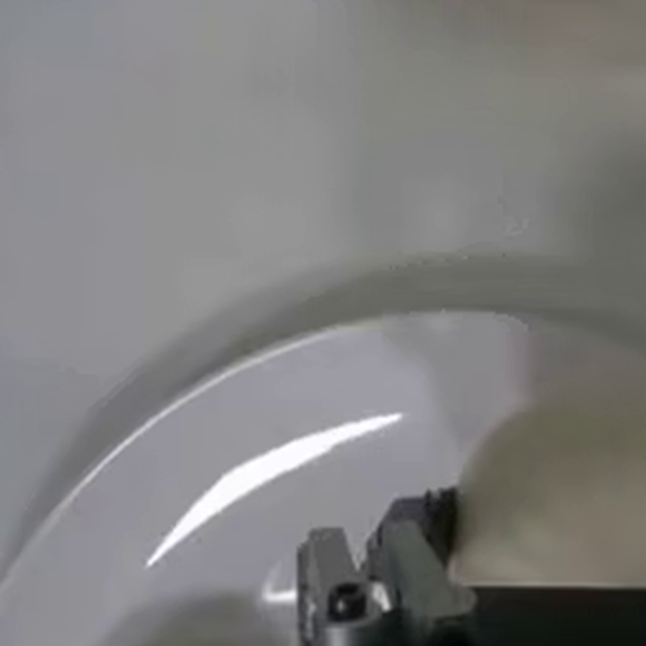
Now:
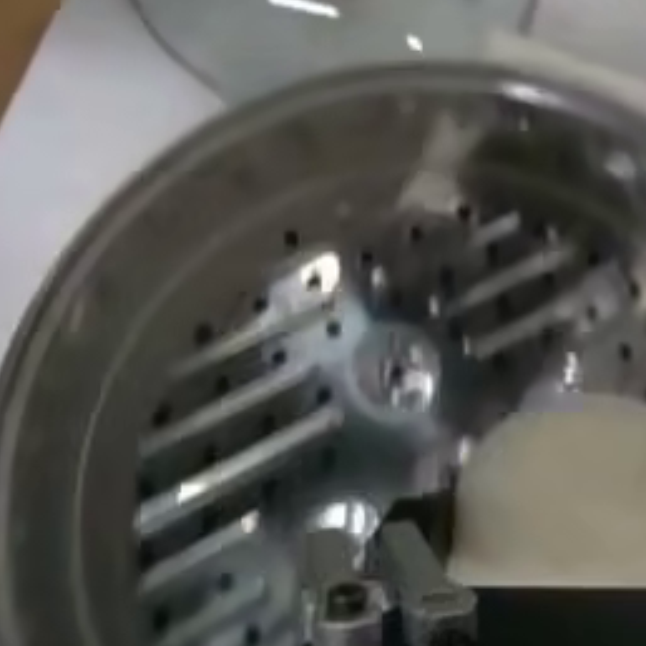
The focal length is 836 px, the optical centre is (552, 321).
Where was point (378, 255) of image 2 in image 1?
out of view
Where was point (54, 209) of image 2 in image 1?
out of view
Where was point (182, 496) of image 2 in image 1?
out of view
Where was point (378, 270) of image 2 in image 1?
out of view
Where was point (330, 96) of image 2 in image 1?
out of view
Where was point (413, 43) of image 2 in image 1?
out of view
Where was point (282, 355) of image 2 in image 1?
out of view
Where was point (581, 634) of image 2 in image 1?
on the gripper
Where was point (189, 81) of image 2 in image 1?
out of view
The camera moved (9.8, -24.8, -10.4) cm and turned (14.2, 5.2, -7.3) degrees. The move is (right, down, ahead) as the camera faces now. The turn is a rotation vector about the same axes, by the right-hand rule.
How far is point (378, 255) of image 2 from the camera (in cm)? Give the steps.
Match in image 1: out of view, so can't triangulate
Depth by eye ≈ 35.5 cm
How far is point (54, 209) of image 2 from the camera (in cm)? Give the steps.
Match in image 1: out of view, so can't triangulate
Depth by eye ≈ 48.1 cm
